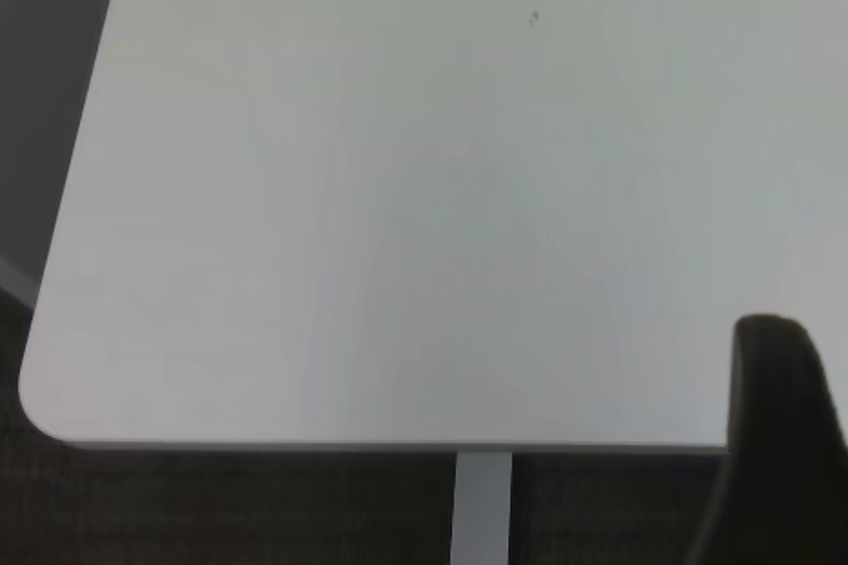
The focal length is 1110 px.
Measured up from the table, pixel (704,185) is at 0.0 cm.
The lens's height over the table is 46.4 cm.
